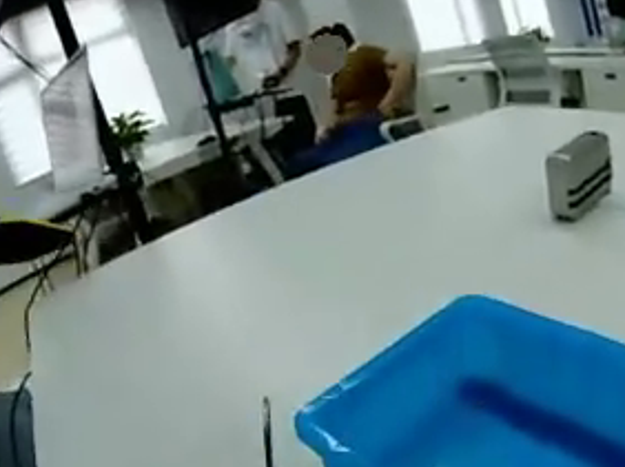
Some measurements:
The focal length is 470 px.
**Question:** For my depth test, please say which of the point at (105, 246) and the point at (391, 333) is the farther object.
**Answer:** Farther: the point at (105, 246)

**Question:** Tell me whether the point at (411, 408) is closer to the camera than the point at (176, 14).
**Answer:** yes

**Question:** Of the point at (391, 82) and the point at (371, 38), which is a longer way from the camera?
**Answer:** The point at (371, 38) is further away.

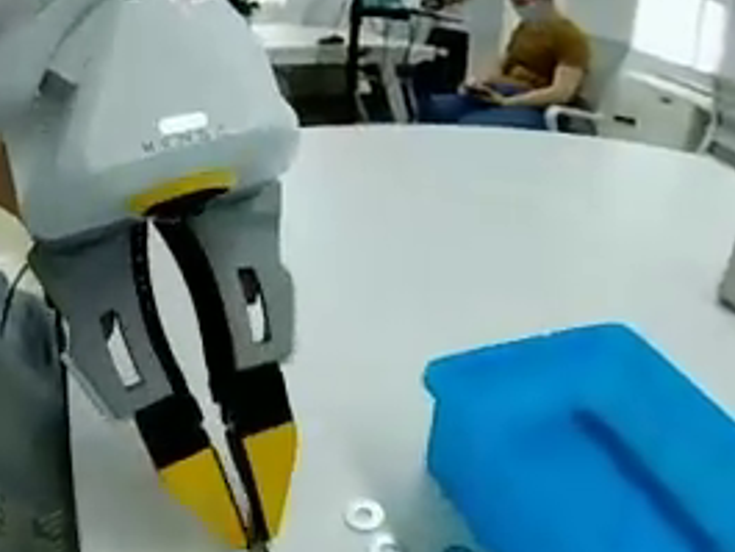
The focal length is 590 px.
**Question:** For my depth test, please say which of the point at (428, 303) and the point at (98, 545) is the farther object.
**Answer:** Farther: the point at (428, 303)

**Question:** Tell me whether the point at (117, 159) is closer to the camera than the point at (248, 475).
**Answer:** yes

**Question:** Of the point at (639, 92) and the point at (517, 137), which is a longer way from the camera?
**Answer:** The point at (639, 92) is further away.

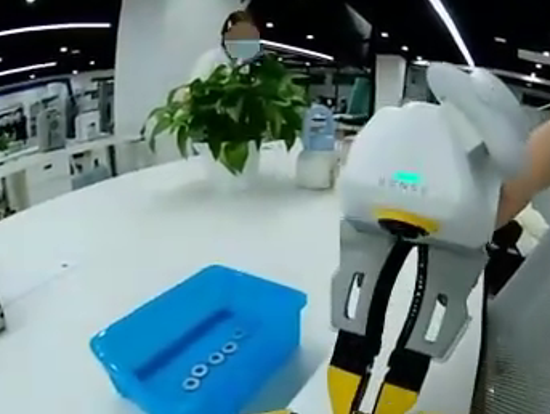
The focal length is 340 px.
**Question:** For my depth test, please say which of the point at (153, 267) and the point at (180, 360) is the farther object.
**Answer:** Farther: the point at (153, 267)

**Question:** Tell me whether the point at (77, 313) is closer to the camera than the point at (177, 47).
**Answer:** yes

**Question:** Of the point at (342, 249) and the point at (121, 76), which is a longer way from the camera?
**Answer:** The point at (121, 76) is further away.

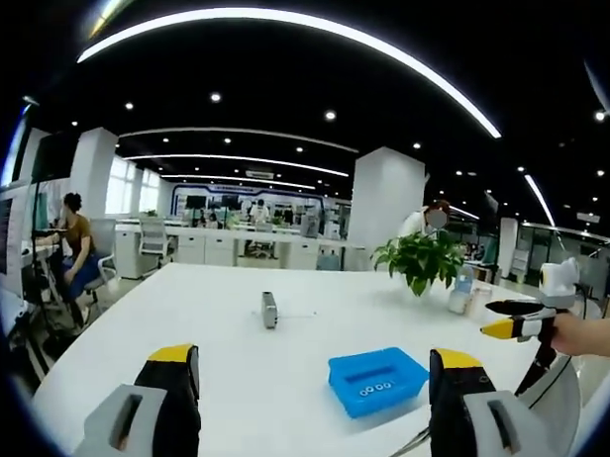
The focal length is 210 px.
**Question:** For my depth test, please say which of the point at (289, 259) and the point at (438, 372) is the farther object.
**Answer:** Farther: the point at (289, 259)

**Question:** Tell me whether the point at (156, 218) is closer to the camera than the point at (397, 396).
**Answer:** no

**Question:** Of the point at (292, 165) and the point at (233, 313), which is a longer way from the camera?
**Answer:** The point at (292, 165) is further away.

